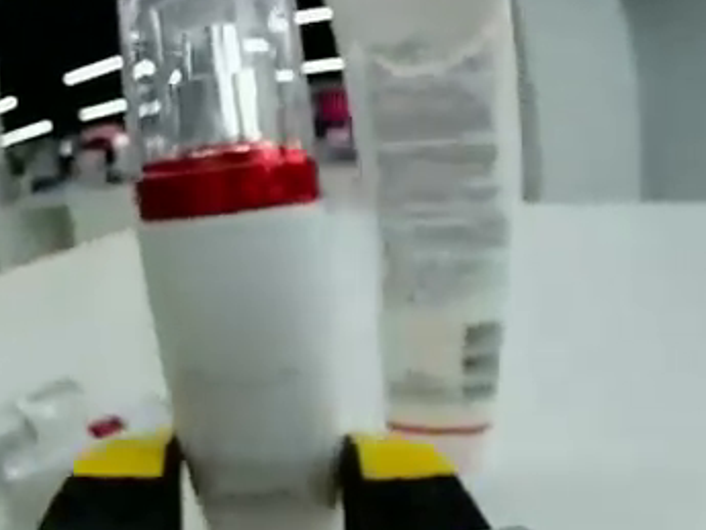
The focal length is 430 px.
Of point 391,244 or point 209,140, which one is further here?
point 391,244

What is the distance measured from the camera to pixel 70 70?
13.296 feet

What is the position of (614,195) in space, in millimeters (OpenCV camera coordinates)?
(1647, -396, 2318)

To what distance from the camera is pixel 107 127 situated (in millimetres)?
4346

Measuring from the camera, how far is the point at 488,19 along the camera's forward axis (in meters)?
0.11

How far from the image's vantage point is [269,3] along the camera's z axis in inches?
2.94

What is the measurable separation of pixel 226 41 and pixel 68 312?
42.2cm

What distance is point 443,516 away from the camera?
76 mm

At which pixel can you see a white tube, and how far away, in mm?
(428, 195), 126 mm

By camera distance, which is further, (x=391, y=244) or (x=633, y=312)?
(x=633, y=312)

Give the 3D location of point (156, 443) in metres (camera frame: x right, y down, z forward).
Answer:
(-0.048, 0.046, 0.096)

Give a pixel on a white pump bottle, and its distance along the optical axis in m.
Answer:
(230, 310), 0.081 m

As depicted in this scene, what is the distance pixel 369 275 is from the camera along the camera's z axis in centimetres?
46.5

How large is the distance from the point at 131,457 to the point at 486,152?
4.92 inches

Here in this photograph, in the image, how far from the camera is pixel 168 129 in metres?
0.07

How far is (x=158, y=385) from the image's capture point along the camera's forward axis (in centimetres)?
25.1

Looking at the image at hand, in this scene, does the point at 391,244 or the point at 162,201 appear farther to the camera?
the point at 391,244

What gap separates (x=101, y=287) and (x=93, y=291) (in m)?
0.01

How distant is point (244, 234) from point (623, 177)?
283.9cm
